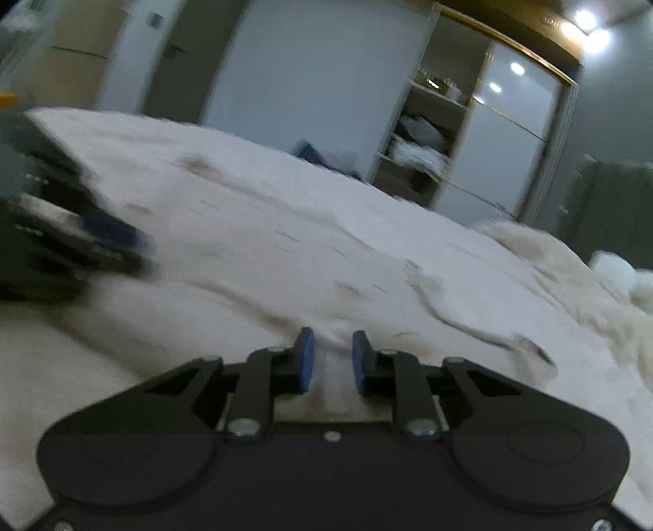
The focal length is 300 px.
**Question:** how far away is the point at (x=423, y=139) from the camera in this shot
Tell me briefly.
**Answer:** Maybe 2.28 m.

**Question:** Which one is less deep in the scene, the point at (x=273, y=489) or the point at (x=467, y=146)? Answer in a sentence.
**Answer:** It's the point at (x=273, y=489).

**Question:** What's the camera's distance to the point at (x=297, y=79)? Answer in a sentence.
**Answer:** The depth is 2.33 m.

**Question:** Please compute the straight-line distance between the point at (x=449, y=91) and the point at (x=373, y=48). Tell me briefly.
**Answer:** roughly 0.78 m

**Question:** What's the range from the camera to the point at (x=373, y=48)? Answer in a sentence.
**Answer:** The depth is 2.14 m.

